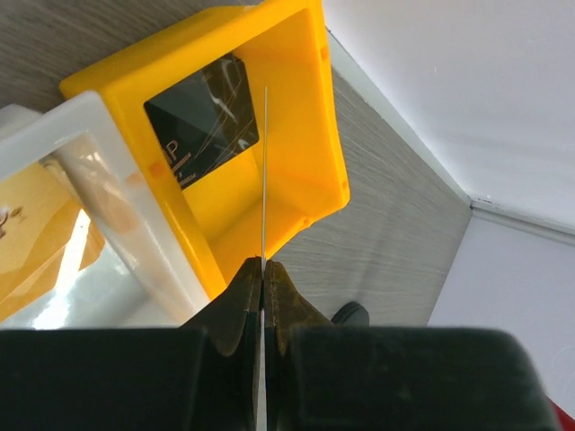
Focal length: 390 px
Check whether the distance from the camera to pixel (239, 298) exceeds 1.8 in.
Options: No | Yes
Yes

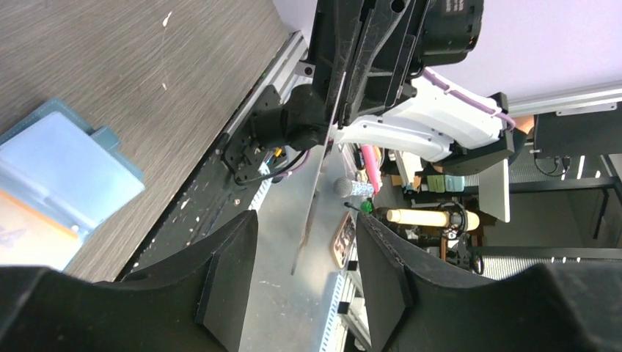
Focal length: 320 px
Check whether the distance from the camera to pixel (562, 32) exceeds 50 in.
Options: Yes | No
No

